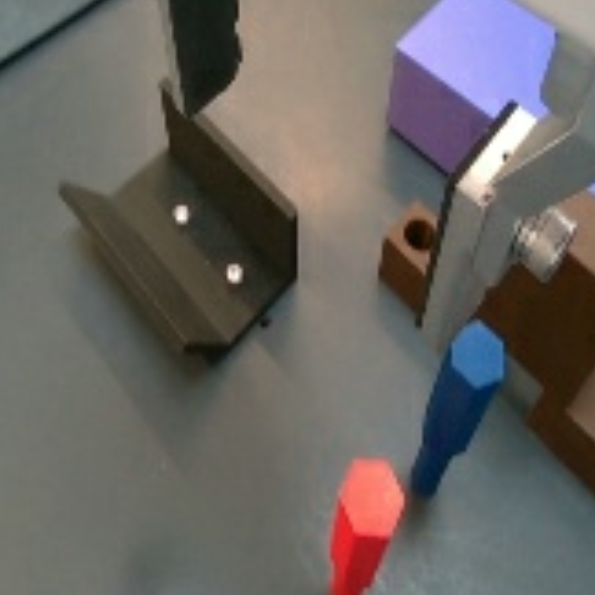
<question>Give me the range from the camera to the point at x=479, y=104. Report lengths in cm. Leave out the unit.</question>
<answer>35</answer>
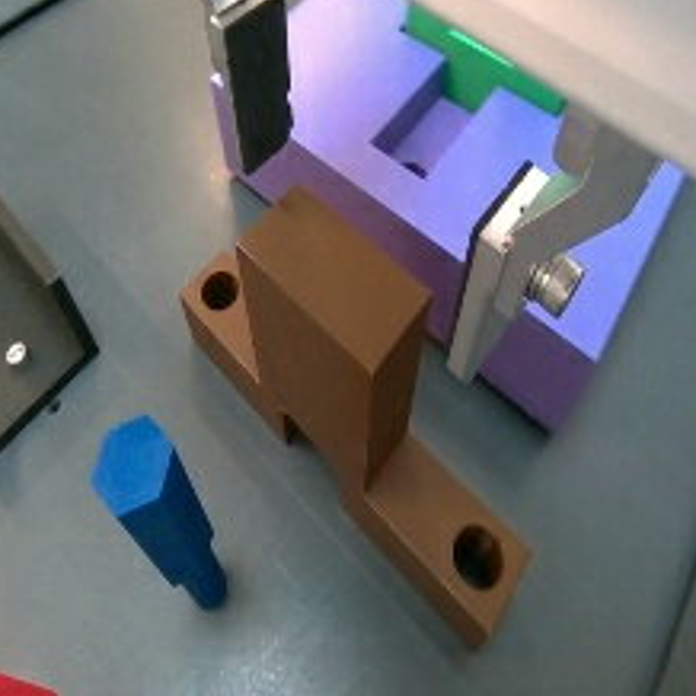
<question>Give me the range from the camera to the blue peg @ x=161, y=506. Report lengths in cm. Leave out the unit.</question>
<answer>13</answer>
